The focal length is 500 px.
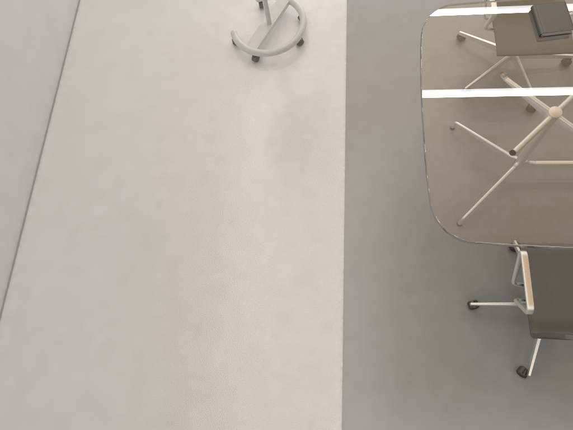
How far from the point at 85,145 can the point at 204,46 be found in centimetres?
110

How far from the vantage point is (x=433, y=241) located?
292 cm

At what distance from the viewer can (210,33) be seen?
12.0 feet

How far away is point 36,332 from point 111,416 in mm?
708

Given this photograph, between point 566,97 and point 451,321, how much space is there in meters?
1.28

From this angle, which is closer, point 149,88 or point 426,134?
point 426,134

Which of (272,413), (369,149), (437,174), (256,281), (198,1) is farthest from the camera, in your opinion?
(198,1)

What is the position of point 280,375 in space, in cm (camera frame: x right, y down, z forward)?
(-4, 89, 275)

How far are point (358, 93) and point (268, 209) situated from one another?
1.00 metres

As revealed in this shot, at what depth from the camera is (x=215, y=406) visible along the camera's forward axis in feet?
8.96

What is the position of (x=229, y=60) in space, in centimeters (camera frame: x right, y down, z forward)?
(-41, -110, 355)

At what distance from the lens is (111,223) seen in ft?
10.5

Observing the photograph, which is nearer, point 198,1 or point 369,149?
point 369,149

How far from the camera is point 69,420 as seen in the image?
9.15ft

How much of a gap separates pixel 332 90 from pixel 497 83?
1.20 metres

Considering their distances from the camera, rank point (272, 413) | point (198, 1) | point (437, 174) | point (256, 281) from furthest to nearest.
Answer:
1. point (198, 1)
2. point (256, 281)
3. point (272, 413)
4. point (437, 174)

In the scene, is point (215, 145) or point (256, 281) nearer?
point (256, 281)

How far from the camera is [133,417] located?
276 cm

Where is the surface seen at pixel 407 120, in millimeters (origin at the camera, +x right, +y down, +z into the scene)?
(785, -611, 3215)

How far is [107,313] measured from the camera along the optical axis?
2986mm

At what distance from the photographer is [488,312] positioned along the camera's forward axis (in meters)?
2.74

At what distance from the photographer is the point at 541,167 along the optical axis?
2.25m

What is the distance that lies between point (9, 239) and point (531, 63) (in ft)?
10.4
